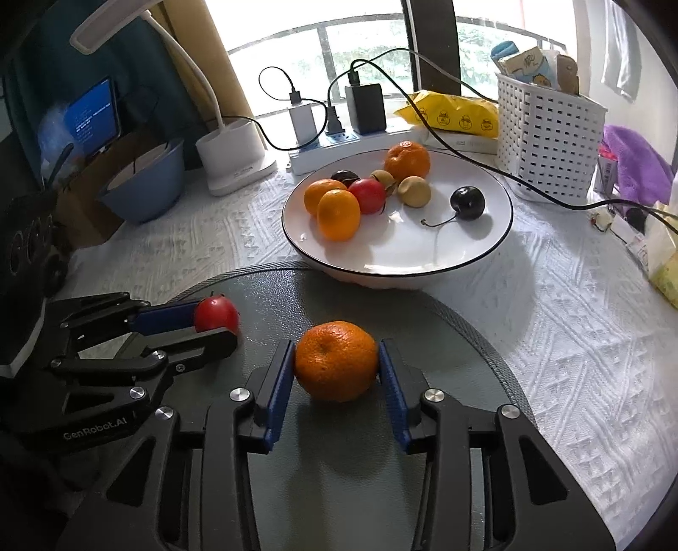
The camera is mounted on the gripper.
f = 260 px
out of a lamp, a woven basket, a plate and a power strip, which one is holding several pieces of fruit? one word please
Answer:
plate
Tell me the distance from the viewpoint to the smooth grey mat at pixel (365, 500). Roughly is fine. Spell it out.
Answer:
eight centimetres
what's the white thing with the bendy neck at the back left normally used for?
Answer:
lighting up a desk
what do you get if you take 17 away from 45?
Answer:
twenty-eight
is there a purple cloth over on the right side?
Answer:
yes, there's a purple cloth on the right.
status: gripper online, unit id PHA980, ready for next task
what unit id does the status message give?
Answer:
the unit id is PHA980.
